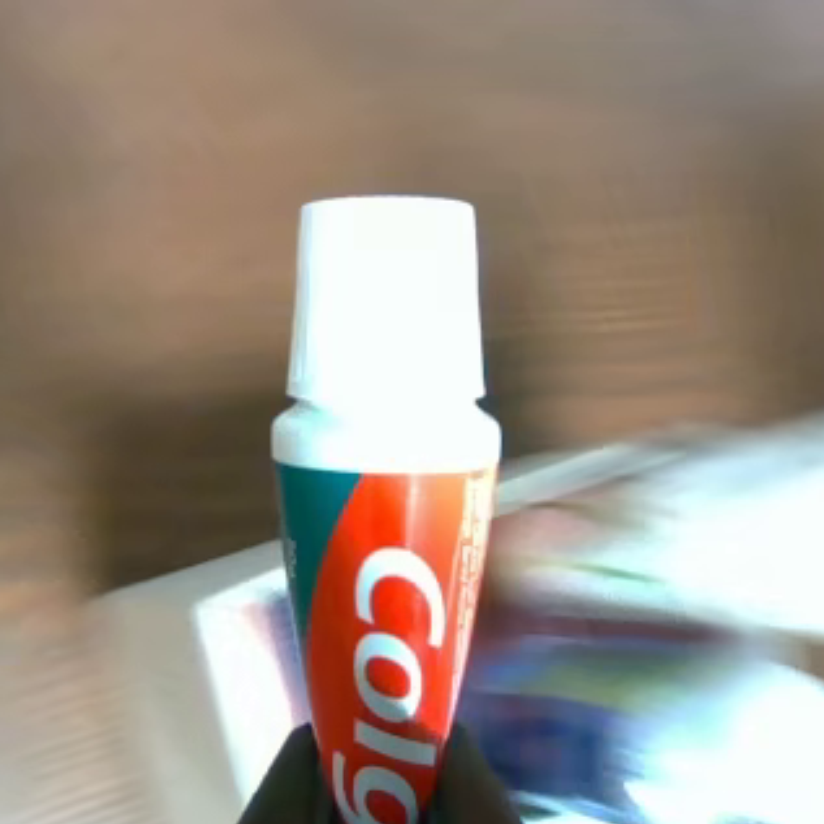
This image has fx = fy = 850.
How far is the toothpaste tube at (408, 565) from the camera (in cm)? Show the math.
Physical size ~ 1.7 cm
Edges: (287, 565), (482, 565)
Size in the image = 482 - 287 = 195 px
Distance from the camera = focal length * physical size / size in the image = 850 * 1.7 / 195 = 7.4 cm
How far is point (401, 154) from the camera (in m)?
0.346
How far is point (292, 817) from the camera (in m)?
0.073
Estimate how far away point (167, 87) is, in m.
0.291
